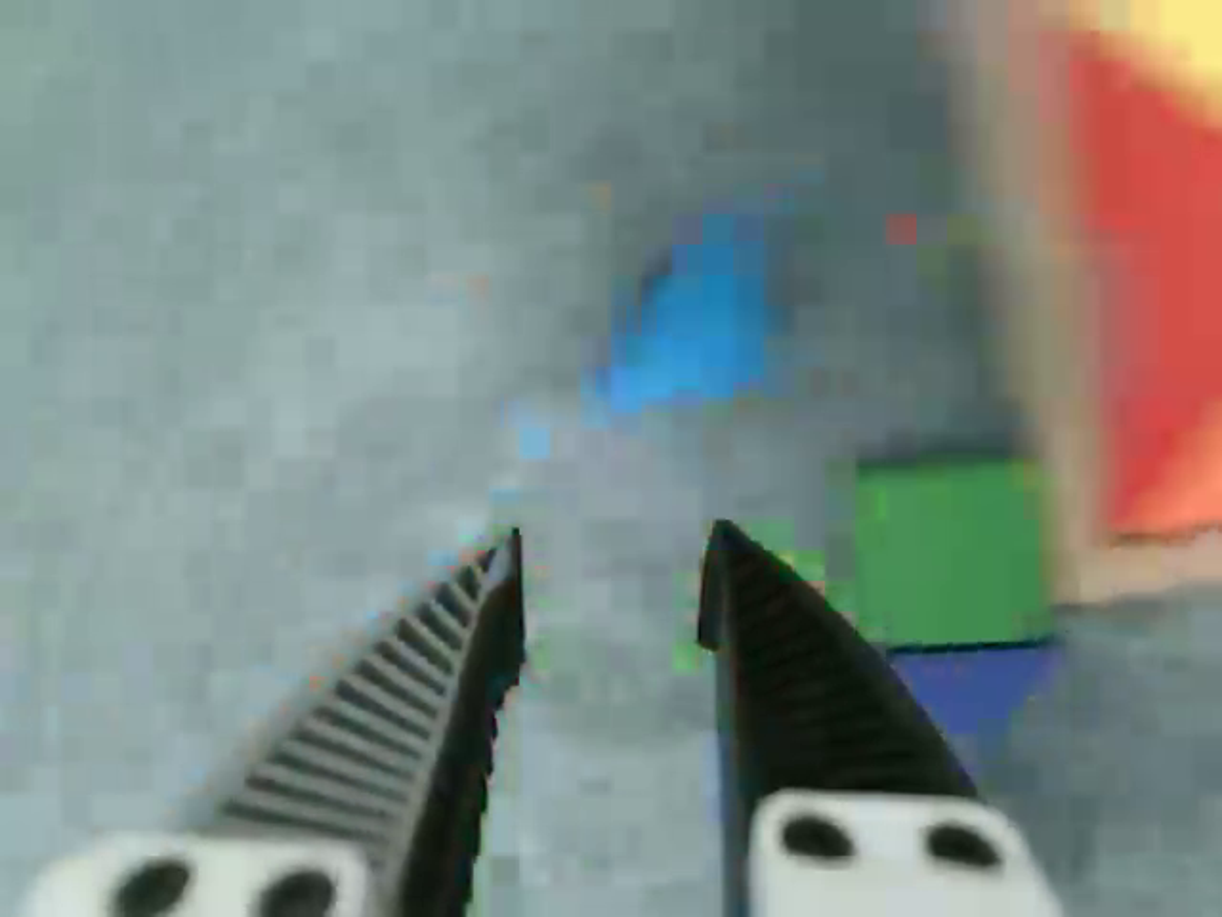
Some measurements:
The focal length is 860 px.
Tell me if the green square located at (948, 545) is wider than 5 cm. No
